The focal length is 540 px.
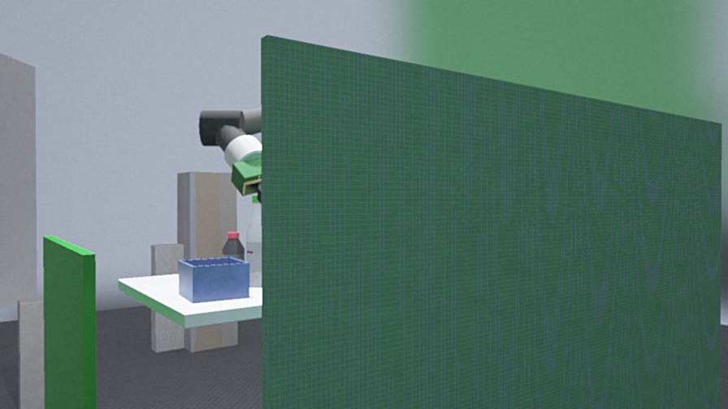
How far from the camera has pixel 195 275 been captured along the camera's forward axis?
3.791ft

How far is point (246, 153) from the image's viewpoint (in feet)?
2.903

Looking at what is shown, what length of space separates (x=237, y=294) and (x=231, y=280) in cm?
3.5

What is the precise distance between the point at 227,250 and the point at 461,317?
0.675 meters

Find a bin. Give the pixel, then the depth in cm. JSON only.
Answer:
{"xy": [213, 280], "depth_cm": 117.5}

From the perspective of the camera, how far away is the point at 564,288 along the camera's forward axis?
115.5cm

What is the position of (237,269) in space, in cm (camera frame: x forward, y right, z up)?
(120.3, -28.0, -14.3)

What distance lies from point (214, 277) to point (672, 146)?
1211 millimetres

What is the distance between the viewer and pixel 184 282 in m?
1.218

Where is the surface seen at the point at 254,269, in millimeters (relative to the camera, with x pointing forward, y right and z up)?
(1356, -273, -163)

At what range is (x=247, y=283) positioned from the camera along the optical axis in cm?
121.5

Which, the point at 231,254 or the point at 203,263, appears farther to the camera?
the point at 231,254

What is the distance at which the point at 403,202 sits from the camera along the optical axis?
2.909 feet

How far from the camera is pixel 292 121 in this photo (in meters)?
0.764

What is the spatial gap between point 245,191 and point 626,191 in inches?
36.64

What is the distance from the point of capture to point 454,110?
95.5cm

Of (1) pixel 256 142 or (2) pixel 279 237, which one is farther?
(1) pixel 256 142

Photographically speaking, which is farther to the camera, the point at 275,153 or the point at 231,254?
the point at 231,254
